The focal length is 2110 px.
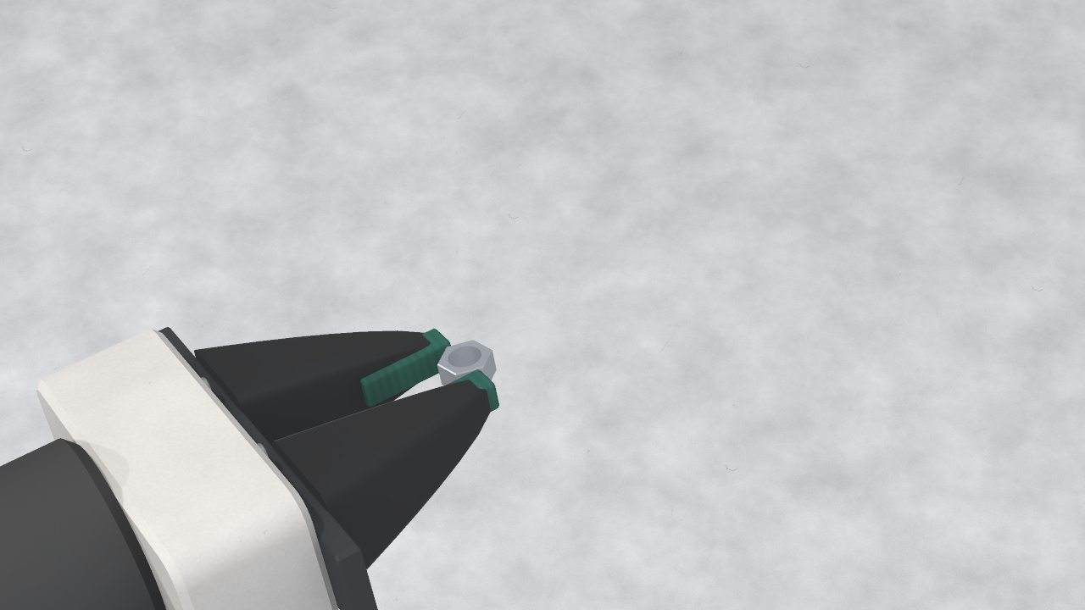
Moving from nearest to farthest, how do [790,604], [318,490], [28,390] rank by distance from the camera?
[318,490] < [790,604] < [28,390]

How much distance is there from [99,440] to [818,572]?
3.878 feet

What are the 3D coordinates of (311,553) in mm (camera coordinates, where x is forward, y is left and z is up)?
(484, 53, -57)

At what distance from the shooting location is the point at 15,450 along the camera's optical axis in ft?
5.662

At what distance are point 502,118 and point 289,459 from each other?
4.752 feet

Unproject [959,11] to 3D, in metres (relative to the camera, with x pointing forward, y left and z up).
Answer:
(2.004, -0.396, 0.279)

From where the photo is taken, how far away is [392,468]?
506mm

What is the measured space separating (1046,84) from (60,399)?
155.2 cm

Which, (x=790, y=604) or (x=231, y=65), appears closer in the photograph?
(x=790, y=604)

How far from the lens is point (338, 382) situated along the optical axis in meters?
0.540

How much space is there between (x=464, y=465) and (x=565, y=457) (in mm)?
82

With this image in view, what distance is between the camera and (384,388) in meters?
0.546

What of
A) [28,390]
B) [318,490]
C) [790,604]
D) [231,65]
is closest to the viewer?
[318,490]

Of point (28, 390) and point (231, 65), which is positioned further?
point (231, 65)

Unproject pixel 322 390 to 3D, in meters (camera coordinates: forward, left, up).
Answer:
(0.539, 0.056, -0.022)

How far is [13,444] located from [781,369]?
0.636 meters

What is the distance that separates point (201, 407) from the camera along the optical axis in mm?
511

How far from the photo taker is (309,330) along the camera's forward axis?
1792mm

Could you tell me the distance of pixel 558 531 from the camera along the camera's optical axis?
1.661 metres

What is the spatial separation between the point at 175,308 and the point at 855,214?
599 millimetres

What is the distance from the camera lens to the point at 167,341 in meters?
0.539

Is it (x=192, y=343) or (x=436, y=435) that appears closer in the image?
(x=436, y=435)

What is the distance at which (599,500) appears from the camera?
1678 mm
